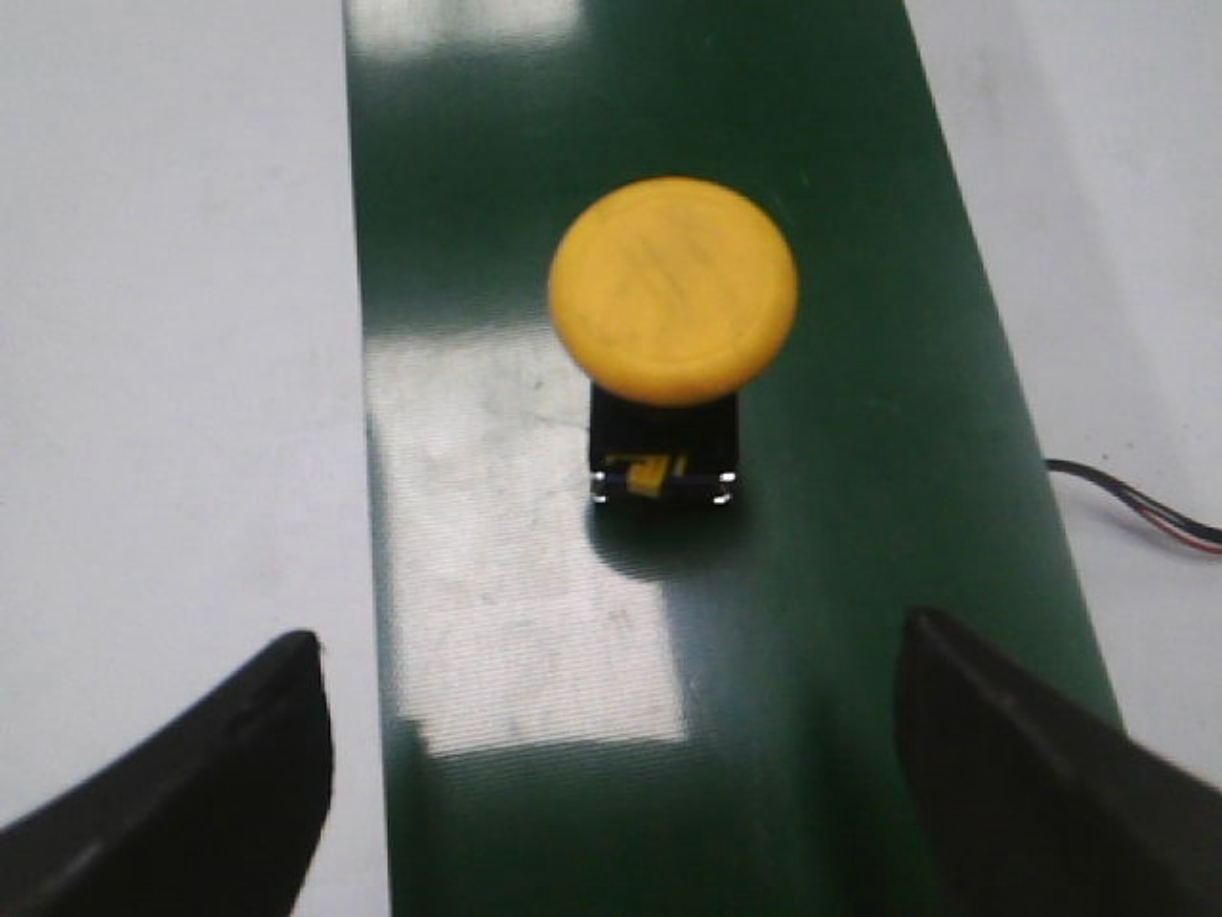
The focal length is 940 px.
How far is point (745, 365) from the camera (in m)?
0.130
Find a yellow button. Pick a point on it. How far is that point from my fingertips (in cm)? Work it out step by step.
Where the fingertips would meet: at (629, 695), depth ≈ 11.7 cm
Yellow button: at (673, 287), depth ≈ 13.3 cm
Ahead = object depth - fingertip depth = 13.3 - 11.7 = 1.6 cm
Right of the fingertips ≈ 0.7 cm
Down from the fingertips ≈ -5.3 cm
Straight-line distance = √(ahead² + right² + down²) = √(1.6² + 0.7² + (-5.3)²) = 5.6 cm
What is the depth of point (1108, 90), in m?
0.323
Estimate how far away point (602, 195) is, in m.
0.234
